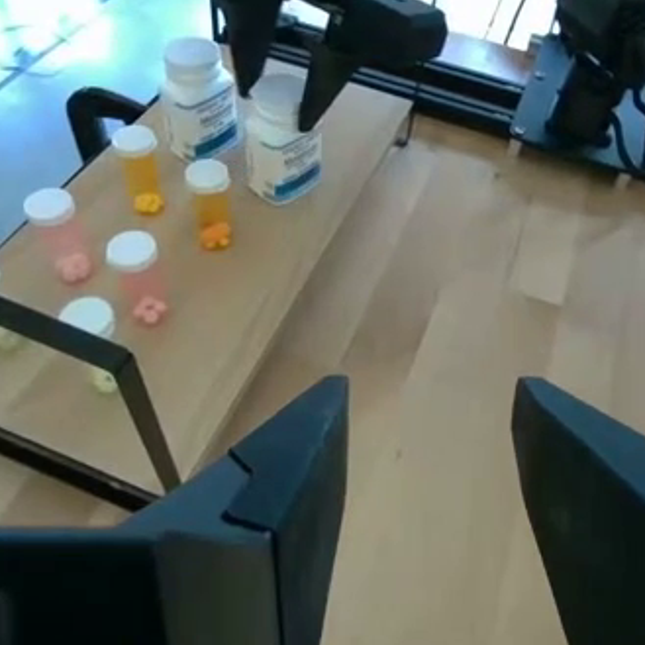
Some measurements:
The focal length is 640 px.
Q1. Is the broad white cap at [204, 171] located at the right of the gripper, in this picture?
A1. nope

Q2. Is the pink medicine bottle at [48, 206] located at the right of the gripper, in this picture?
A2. nope

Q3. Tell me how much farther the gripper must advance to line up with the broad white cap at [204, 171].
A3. 30.6 cm

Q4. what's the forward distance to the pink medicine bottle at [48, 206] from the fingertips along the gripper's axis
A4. 27.0 cm

